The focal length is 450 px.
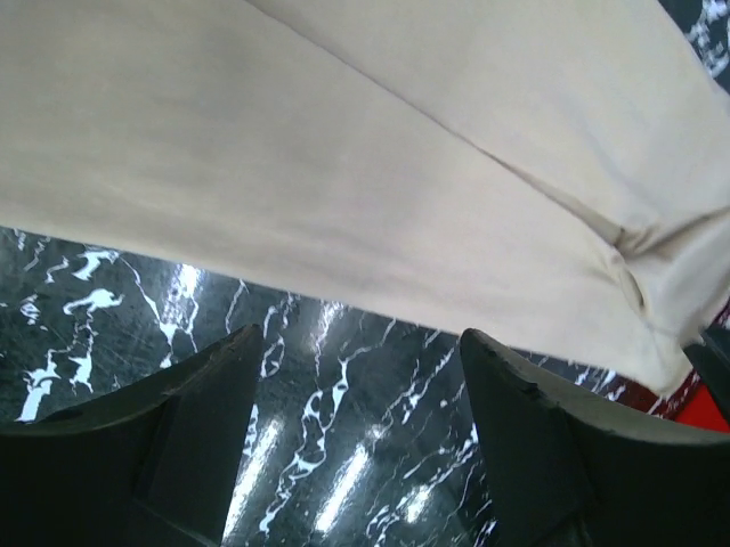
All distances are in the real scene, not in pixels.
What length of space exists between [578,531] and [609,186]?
0.940ft

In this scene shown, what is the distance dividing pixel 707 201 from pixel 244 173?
376 mm

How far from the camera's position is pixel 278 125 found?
0.630ft

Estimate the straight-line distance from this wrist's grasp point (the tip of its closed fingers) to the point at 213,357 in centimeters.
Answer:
5.5

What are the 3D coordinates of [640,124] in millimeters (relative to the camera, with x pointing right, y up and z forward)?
(180, 101, 289)

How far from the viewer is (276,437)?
0.928 ft

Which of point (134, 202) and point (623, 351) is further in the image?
point (623, 351)

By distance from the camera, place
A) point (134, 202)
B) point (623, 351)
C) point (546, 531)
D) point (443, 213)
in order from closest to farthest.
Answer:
point (546, 531) < point (134, 202) < point (443, 213) < point (623, 351)

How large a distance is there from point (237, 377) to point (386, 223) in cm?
13.9

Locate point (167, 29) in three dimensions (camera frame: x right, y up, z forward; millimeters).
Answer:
(-73, 91, 160)

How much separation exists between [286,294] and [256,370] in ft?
0.318

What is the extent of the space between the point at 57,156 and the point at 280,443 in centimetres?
20.6

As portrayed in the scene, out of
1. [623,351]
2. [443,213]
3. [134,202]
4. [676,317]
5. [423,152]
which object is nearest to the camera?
[134,202]

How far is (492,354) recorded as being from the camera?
0.383 ft

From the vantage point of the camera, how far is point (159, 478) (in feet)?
0.248

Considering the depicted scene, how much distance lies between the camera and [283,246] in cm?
22.0

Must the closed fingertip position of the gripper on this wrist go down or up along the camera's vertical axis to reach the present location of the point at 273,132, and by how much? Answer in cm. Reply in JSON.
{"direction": "up", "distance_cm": 8.2}

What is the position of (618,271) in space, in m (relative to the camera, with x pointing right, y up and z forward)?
(0.191, 0.004, 0.334)

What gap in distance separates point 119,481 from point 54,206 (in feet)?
0.485

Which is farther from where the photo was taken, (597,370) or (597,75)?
(597,370)

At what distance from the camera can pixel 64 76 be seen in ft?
0.506

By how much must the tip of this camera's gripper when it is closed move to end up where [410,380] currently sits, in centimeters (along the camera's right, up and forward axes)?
(3.2, -5.3, 16.3)

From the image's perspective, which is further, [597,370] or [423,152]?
[597,370]

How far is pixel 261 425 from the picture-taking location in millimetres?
273

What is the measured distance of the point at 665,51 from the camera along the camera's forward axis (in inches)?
10.61

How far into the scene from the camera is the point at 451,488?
0.411 m

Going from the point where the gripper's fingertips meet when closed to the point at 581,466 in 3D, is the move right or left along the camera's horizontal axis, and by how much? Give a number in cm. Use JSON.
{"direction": "right", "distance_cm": 3.5}
